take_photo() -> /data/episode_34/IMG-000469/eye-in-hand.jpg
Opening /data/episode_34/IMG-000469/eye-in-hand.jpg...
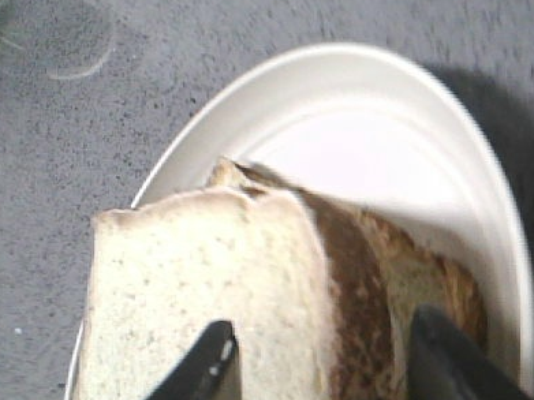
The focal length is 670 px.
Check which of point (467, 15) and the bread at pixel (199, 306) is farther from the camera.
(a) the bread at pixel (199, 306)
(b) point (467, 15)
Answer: b
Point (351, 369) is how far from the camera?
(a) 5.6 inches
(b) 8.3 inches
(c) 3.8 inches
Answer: a
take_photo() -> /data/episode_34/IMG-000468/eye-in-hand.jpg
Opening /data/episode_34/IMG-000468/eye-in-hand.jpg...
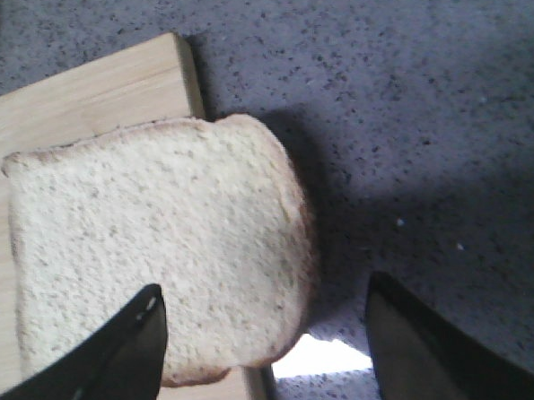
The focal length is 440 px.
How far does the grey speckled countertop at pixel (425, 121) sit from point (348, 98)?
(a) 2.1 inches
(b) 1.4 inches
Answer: b
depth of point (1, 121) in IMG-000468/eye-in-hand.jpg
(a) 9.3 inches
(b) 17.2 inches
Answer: a
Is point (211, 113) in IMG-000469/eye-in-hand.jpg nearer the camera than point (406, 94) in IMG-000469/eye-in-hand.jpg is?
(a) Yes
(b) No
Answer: b
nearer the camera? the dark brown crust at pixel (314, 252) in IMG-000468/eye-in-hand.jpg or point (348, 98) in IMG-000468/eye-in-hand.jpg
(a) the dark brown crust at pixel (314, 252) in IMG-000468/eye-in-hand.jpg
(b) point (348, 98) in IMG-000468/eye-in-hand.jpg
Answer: a
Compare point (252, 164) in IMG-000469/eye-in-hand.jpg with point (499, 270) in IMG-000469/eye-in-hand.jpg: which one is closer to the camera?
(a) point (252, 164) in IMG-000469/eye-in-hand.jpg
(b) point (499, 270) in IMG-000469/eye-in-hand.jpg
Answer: b
